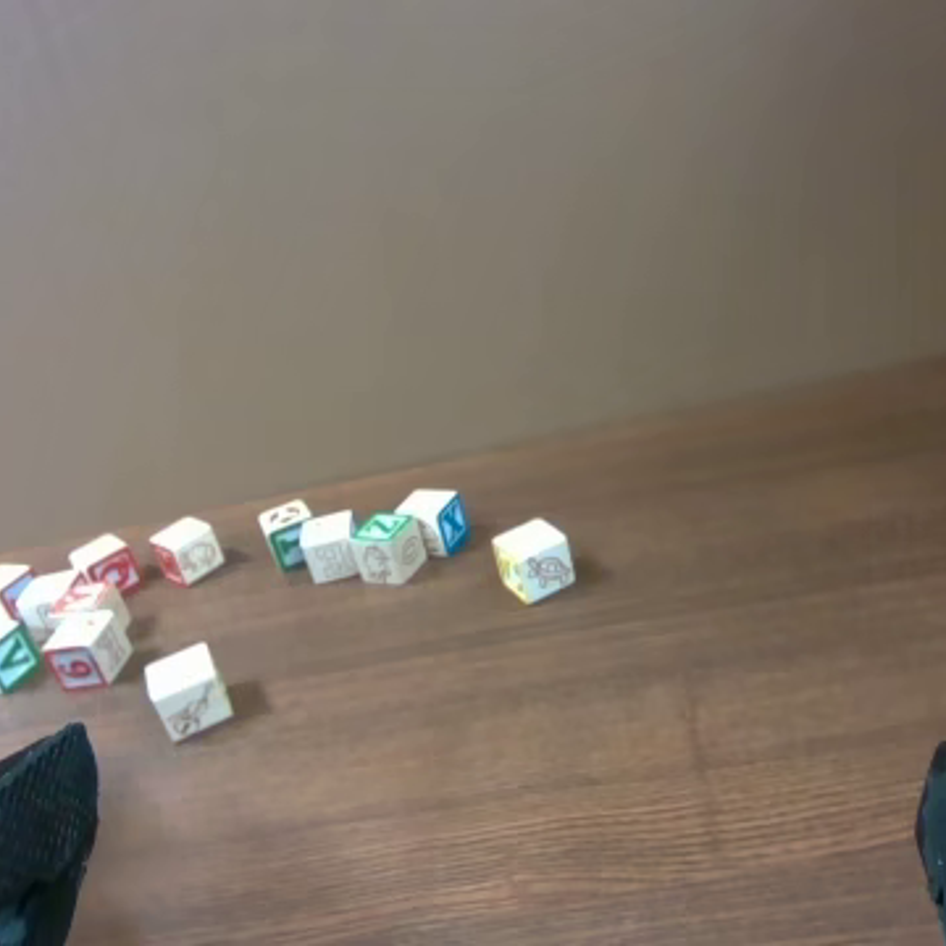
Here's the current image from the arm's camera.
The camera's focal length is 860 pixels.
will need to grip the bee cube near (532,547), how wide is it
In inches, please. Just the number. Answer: 1.5
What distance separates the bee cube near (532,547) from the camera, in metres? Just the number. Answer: 0.446
